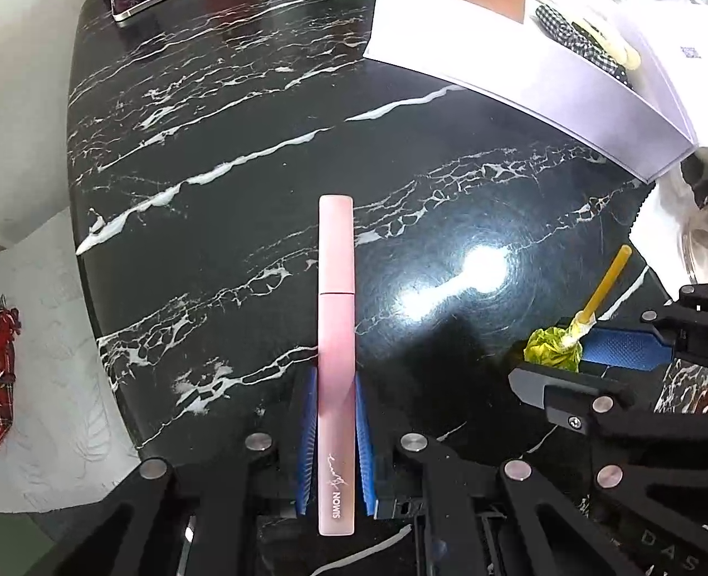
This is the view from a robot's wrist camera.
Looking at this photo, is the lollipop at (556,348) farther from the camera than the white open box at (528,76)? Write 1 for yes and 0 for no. 0
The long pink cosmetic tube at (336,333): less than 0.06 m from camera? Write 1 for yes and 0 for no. 0
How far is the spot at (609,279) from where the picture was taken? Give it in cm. 9.5 cm
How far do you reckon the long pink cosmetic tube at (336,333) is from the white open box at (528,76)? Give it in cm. 17.4 cm
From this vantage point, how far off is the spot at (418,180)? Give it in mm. 153 mm
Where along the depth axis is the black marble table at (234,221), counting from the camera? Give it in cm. 14.0 cm
